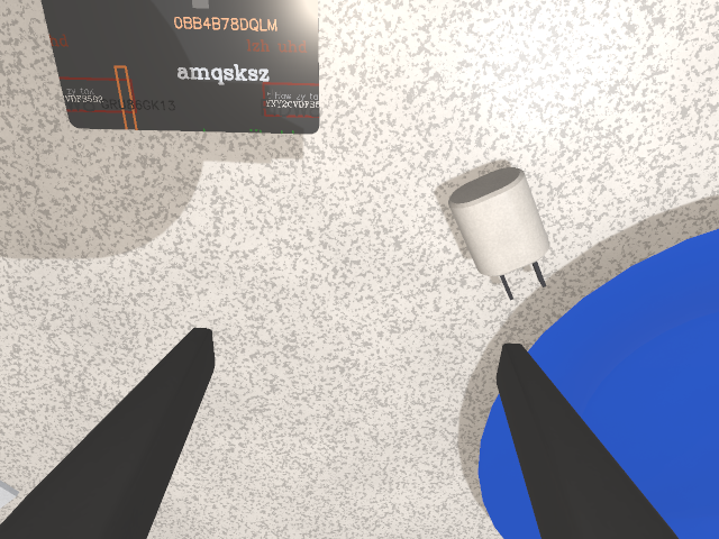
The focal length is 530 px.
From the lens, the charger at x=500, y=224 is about 18.1 cm away.
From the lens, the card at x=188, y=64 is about 17.5 cm away.
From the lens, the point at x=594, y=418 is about 24.2 cm away.
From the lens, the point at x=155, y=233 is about 20.4 cm away.
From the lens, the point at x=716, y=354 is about 22.5 cm away.
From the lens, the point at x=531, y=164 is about 19.1 cm away.
